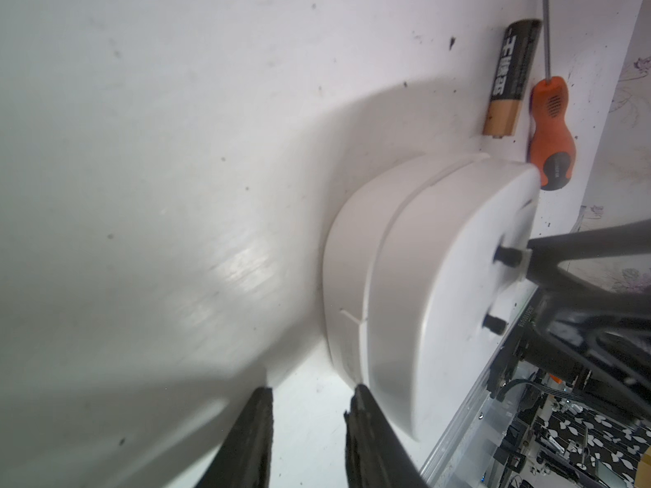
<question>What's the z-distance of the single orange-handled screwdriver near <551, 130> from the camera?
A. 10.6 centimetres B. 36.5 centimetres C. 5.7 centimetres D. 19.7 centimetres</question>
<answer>D.</answer>
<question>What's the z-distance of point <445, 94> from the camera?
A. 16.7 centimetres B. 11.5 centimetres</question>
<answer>B.</answer>
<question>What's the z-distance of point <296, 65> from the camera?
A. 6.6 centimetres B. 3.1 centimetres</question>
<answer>A.</answer>
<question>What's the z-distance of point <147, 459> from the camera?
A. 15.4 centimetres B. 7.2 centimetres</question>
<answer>B.</answer>
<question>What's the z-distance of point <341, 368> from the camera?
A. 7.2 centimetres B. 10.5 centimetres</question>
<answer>B.</answer>
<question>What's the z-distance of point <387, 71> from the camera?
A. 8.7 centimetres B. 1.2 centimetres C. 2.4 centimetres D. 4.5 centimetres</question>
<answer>A.</answer>
